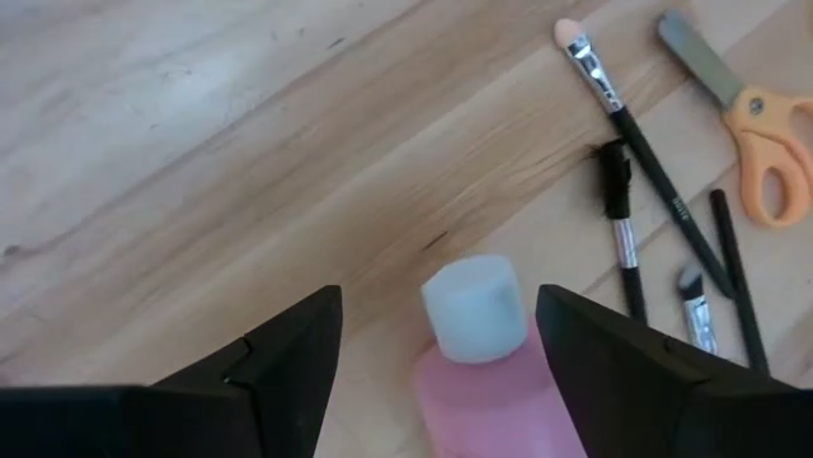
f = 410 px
**Question:** Hey, is the orange-handled scissors within 16 inches of your fingertips right now? Yes or no?
**Answer:** yes

**Question:** Are the gripper fingertips closer than 0.8 inches to the white cap? Yes or no?
**Answer:** yes

